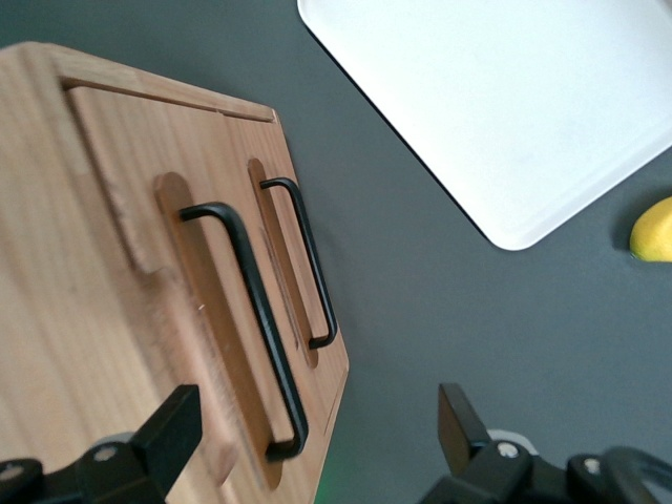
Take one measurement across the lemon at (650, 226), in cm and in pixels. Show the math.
True size ~ 5.5 cm
Opposite edges: (650, 208), (650, 260)
Size in pixels = 260 - 208 = 52 px
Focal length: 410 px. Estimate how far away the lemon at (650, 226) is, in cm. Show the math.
Depth = focal length * true size / size in pixels = 410 * 5.5 / 52 = 43.4 cm
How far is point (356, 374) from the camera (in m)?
0.543
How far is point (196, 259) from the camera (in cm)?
23.1
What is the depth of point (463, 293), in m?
0.488
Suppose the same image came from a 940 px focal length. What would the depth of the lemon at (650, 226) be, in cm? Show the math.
Depth = focal length * true size / size in pixels = 940 * 5.5 / 52 = 99.4 cm
